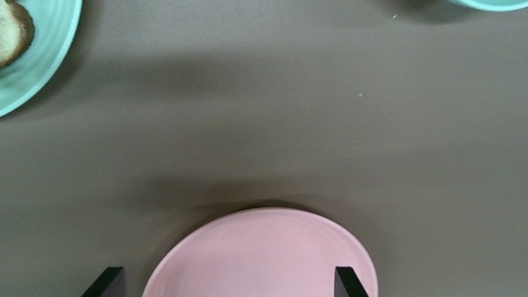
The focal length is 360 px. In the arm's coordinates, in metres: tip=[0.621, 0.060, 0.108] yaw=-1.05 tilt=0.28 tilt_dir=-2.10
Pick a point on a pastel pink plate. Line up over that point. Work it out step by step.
Pastel pink plate: at (243, 288)
Going straight down, the gripper lands at: (217, 173)
Gap right in the picture ≈ 0.015 m
Gap up in the picture ≈ -0.108 m
Picture right, in the arm's axes = (cos(yaw), sin(yaw)) = (cos(-1.05), sin(-1.05)) = (0.498, -0.867)
Picture up, in the arm's axes = (-sin(yaw), cos(yaw)) = (0.867, 0.498)
Move = gap right · picture right + gap up · picture up = 0.015 · (0.498, -0.867) + (-0.108) · (0.867, 0.498) = (-0.086, -0.067) m
Target = tip + move = (0.621, 0.060) + (-0.086, -0.067) = (0.535, -0.007) m
Distance to move = √((-0.086)² + (-0.067)²) = 0.109 m
Lined up before the move (within 0.02 m)? 0.109 ≥ 0.02, so no
